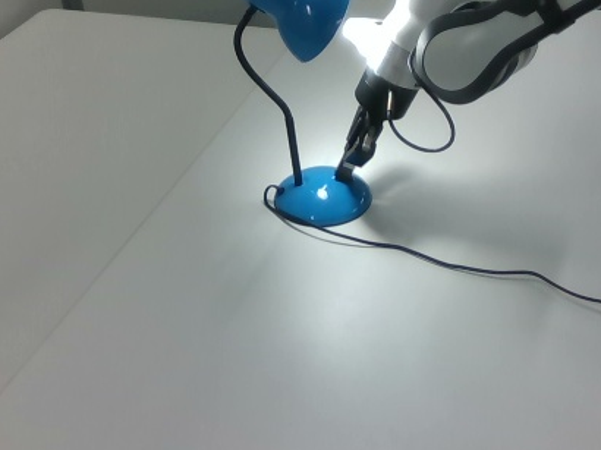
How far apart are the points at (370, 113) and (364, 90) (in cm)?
3.1
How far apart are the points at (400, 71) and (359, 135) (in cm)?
11.5
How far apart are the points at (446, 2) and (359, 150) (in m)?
0.220
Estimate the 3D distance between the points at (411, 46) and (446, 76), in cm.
12.4
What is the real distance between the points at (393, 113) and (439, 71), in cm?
18.1
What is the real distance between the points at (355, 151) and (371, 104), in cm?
6.4
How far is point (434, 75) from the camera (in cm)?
98.4
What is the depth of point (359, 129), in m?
1.187
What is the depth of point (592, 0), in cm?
89.6
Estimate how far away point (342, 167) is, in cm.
123.8
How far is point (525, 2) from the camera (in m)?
0.921
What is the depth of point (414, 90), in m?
1.153
